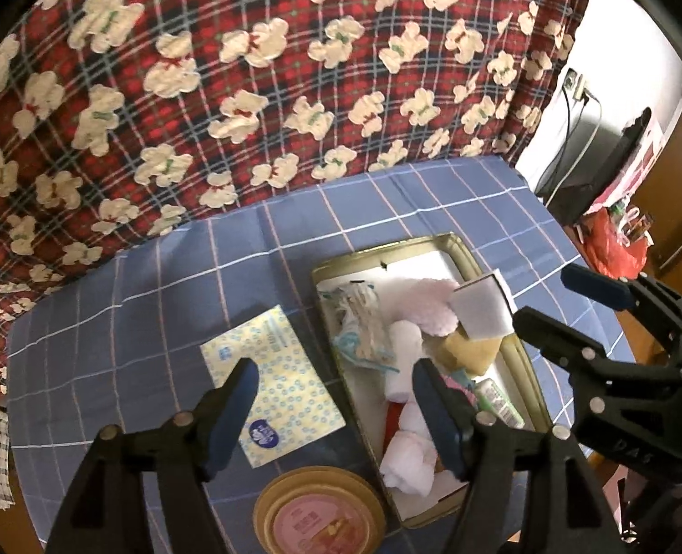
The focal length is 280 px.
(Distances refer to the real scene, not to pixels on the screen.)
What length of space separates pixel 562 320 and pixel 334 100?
1.535ft

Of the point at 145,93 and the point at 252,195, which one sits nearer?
the point at 145,93

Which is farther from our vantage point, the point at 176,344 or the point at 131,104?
the point at 176,344

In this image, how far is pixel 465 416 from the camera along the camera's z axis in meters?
0.074

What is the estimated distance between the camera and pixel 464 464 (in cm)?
6.0

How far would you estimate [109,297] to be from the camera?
30.8 cm

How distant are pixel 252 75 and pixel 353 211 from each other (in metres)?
0.243

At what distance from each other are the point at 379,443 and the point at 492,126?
23.78 inches

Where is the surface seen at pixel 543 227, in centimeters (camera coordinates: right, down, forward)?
(39.1, -10.1, 42.8)

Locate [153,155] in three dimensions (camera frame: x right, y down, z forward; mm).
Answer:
(-220, -148, 250)

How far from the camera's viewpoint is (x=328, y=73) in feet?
0.921

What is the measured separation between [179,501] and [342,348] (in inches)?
8.22

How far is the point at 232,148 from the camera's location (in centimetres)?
31.1

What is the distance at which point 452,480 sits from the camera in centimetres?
21.8

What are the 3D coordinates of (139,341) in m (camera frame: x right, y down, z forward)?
(-0.260, 0.080, 0.282)

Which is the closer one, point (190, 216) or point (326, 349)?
point (326, 349)

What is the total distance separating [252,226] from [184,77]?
0.234 meters

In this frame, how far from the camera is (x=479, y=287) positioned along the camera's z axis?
226mm

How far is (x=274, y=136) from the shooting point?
33.2 centimetres

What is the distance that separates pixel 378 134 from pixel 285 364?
369mm

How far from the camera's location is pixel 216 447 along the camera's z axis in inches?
2.64

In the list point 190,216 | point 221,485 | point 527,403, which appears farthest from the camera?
point 190,216

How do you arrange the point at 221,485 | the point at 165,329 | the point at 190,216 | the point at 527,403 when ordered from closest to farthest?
the point at 221,485, the point at 527,403, the point at 165,329, the point at 190,216
